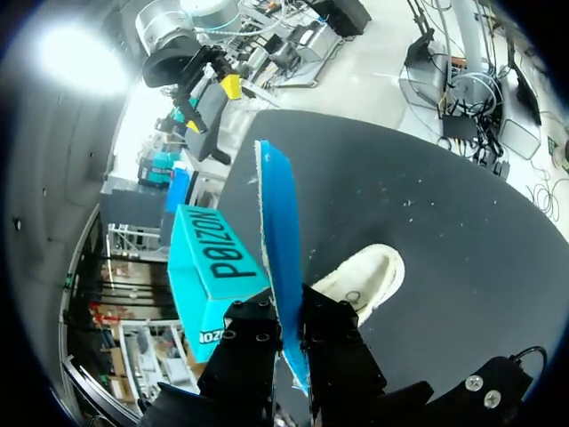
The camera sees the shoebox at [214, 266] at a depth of 364 millimeters.
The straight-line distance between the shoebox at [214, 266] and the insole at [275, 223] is 340 millimeters.
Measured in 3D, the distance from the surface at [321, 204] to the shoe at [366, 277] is 155 millimeters.
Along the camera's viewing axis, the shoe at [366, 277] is 248 millimeters out.
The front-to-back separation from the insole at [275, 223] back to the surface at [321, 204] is 265 millimeters.
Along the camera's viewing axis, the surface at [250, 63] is 2099 millimeters out.
